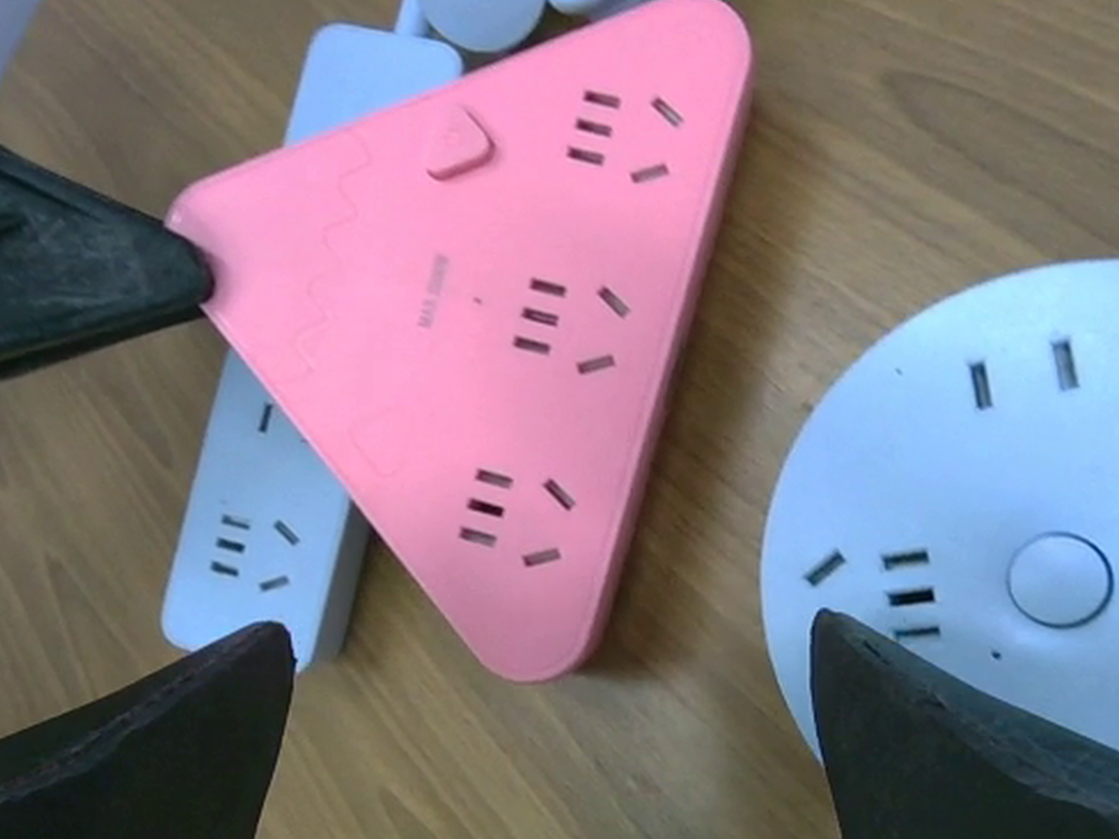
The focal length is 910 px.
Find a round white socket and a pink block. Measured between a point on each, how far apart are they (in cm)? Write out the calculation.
Round white socket: pixel (1060, 562), depth ≈ 13.6 cm
Pink block: pixel (510, 310), depth ≈ 19.1 cm
Offset in the image plane ≈ 10.1 cm
Depth offset = 19.1 − 13.6 = 5.5 cm
Distance = √(offset in the image plane² + depth offset²) = √(10.1² + 5.5²) = 11.5 cm
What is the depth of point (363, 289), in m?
0.20
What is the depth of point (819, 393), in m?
0.20
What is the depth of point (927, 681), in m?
0.11
